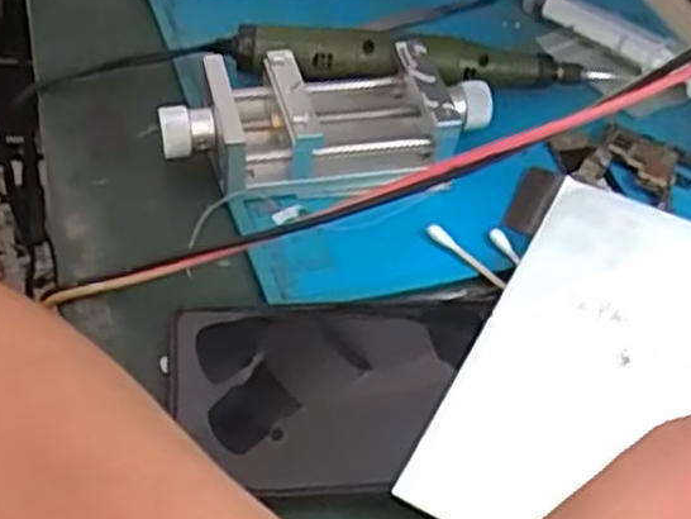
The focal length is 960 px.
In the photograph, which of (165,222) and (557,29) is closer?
(165,222)

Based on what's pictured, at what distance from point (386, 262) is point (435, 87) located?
3.14 inches

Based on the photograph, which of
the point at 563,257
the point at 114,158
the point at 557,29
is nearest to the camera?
the point at 563,257

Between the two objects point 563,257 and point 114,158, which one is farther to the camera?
point 114,158

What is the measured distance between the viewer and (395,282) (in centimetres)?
37.0

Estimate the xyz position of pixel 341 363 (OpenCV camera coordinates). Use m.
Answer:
(-0.003, 0.068, 0.622)

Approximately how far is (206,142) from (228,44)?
0.064 metres

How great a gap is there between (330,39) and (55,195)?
0.143m

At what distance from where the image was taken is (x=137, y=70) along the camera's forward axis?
43.5 cm

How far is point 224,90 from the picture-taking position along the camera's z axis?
0.413 metres

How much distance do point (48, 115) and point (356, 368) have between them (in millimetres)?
283

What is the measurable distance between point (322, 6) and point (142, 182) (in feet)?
0.532

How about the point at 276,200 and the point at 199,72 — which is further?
the point at 199,72

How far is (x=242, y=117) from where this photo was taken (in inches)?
16.25

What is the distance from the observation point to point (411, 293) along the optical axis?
1.211ft

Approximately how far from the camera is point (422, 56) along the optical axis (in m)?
0.422

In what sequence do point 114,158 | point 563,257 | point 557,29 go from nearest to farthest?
point 563,257, point 114,158, point 557,29

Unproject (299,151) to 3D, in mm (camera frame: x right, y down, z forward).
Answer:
(-19, -43, 385)

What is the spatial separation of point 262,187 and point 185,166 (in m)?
0.035

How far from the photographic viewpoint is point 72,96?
0.427 metres

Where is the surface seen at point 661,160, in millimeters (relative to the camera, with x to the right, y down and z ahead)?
(135, -43, 425)

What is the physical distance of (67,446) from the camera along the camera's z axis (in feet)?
0.774

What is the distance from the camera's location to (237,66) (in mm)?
437
